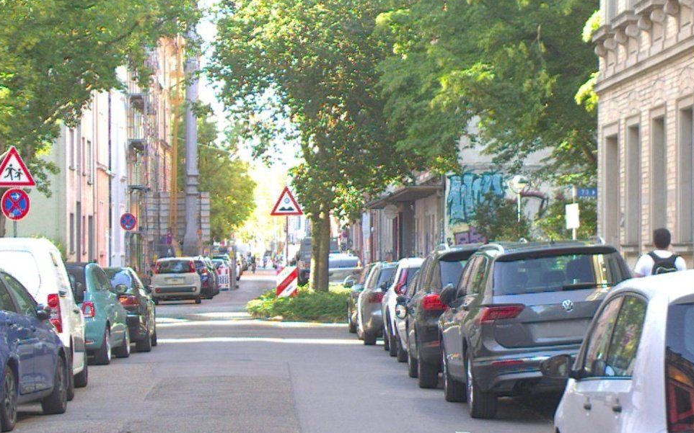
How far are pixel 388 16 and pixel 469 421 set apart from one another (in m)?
36.4

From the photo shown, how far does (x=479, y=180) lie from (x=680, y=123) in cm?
4133

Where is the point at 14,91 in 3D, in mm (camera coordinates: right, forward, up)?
(-6368, 47232, 2392)

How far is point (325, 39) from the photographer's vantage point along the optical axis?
59.0 meters

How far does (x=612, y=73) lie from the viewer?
46.8 m

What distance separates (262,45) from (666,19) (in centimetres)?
2462

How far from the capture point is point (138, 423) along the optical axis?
2160cm

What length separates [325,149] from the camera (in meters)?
64.2

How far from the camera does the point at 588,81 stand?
154 ft

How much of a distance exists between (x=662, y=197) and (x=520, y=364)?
15.8 meters

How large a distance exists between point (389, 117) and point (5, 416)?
1587 inches

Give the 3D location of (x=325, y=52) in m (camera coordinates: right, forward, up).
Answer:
(-0.51, 58.25, 3.84)

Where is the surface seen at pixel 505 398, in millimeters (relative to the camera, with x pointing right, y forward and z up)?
(1502, 23439, -1720)

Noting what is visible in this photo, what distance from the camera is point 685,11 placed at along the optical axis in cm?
3465

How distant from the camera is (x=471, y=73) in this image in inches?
1744

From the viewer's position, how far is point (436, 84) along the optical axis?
5453 centimetres

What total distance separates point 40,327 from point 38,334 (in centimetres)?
8

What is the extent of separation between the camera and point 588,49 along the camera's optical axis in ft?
157
